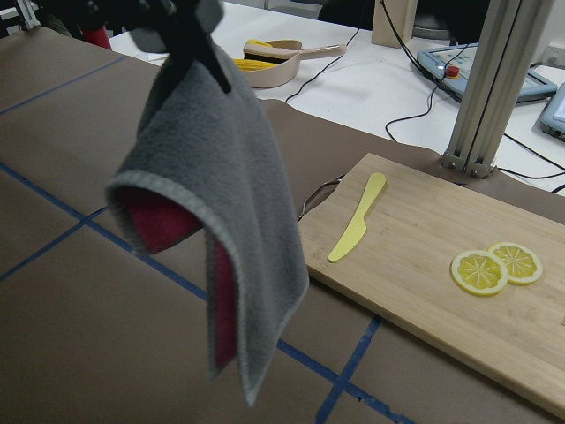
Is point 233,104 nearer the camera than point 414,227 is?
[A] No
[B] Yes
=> B
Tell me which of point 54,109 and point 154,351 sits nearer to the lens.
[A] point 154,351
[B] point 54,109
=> A
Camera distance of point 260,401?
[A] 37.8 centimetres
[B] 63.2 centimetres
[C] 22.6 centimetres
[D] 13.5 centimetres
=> A
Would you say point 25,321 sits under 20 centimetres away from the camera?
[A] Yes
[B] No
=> B
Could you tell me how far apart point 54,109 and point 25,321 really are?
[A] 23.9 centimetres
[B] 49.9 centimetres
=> B
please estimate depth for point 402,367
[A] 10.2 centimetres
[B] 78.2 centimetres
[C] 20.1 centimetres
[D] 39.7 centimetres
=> D
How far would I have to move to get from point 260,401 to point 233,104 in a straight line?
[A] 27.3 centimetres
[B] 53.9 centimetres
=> A
